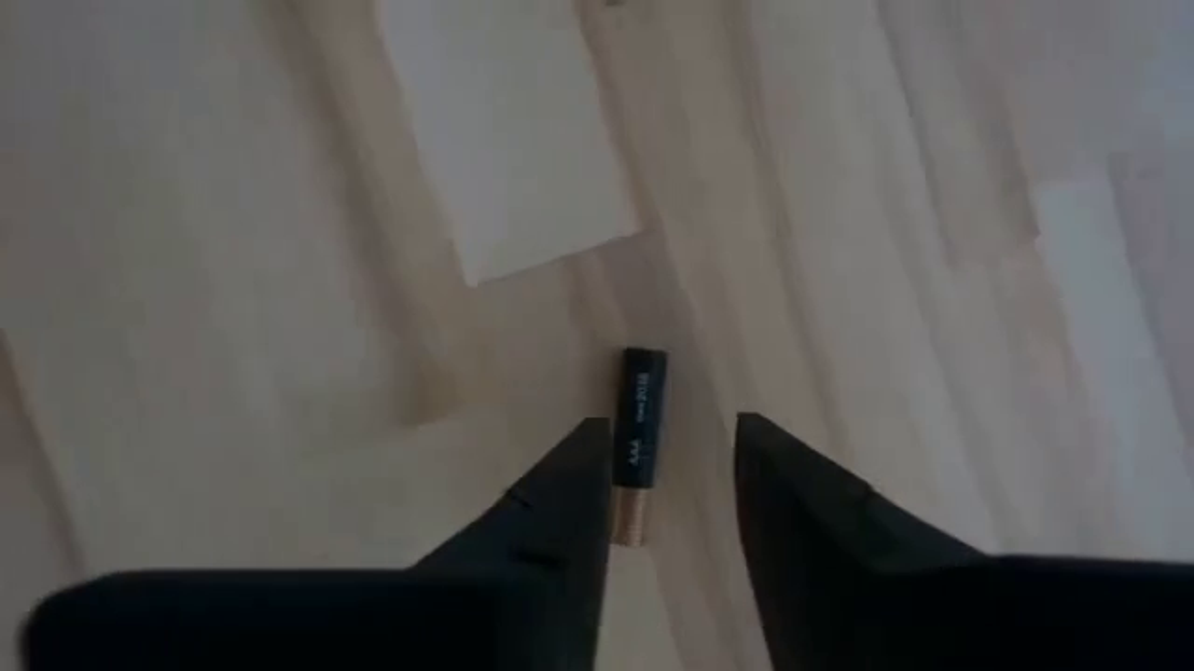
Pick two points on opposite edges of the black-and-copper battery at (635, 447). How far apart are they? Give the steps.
Physical size ≈ 4.4 cm
Edges: (625, 545), (646, 348)
Size in pixels = √((646 - 625)² + (545 - 348)²) = 198 px
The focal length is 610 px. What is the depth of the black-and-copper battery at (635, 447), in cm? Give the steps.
Depth = focal length · physical size / size in pixels = 610 · 4.4 / 198 = 13.6 cm
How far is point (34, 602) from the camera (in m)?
0.12
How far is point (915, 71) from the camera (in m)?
0.14
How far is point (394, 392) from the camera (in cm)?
13.1
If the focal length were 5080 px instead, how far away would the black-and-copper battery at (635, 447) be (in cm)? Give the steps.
Depth = focal length · physical size / size in pixels = 5080 · 4.4 / 198 = 112.9 cm
